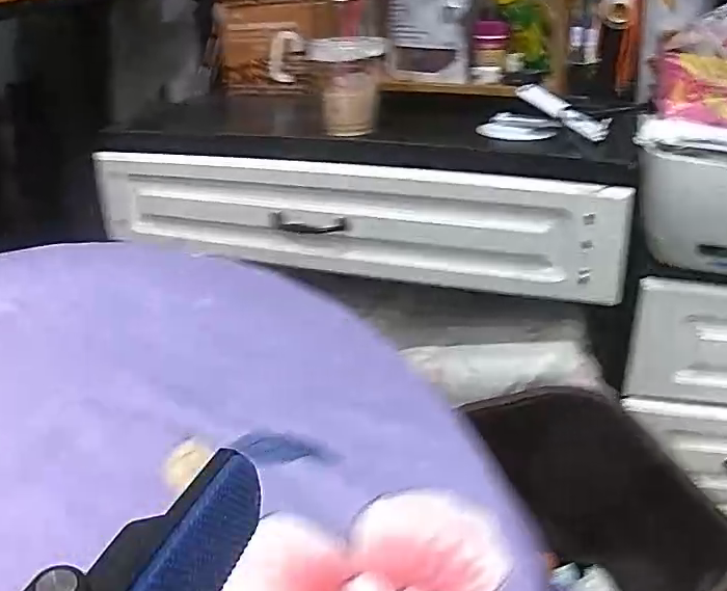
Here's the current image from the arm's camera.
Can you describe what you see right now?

I see a rounded purple surface with a pink flower on it in front of a dark counter with pale drawers and assorted items on top, with part of my gripper at the lower left.

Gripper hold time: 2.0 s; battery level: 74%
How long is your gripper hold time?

2.0 s

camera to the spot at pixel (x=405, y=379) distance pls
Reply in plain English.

The camera depth at the spot at pixel (x=405, y=379) is 384 mm.

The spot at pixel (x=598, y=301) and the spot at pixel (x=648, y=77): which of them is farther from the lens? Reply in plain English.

Between the spot at pixel (x=598, y=301) and the spot at pixel (x=648, y=77), the one lying at greater depth is the spot at pixel (x=648, y=77).

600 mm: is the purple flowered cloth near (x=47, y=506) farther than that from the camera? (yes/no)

no

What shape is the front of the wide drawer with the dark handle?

It is a long, narrow rectangle.

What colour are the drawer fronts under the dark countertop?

White or pale grey

